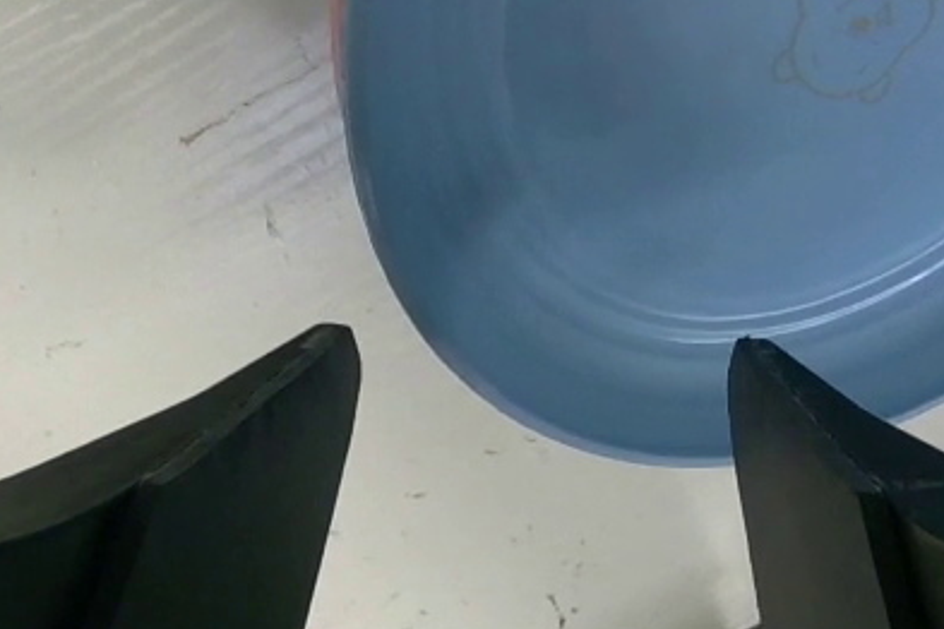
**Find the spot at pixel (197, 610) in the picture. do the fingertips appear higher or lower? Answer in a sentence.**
In the picture, the fingertips appear higher than the spot at pixel (197, 610).

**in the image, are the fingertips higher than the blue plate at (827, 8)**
No.

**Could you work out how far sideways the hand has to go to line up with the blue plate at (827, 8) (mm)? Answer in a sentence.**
The left/right displacement of the blue plate at (827, 8) relative to the tool tip is 56 millimetres right.

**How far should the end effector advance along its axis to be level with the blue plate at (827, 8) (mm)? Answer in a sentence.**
The approach depth from the fingertips to the blue plate at (827, 8) is about 75 millimetres.

